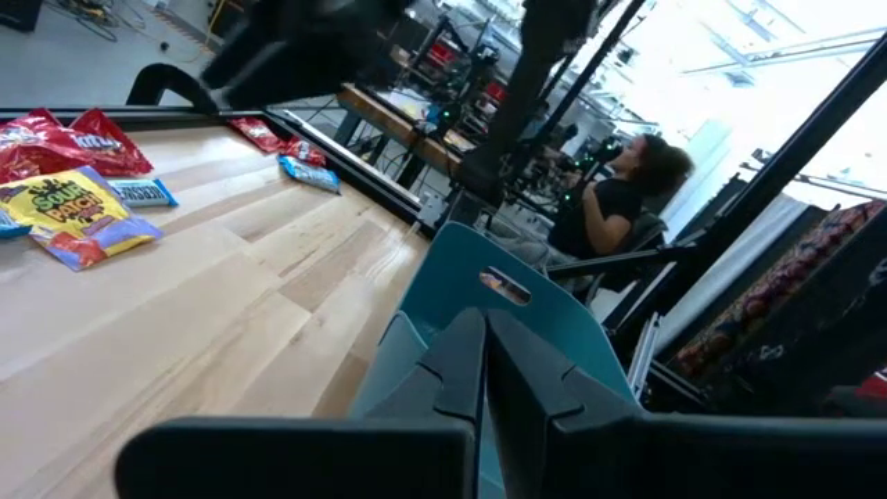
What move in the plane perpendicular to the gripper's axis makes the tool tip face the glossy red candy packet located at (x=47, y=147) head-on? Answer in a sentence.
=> Depth aside, aligning with the glossy red candy packet located at (x=47, y=147) needs a move of 312 millimetres left and 16 millimetres up.
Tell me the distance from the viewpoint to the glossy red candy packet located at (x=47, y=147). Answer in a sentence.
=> The range from the camera to the glossy red candy packet located at (x=47, y=147) is 336 millimetres.
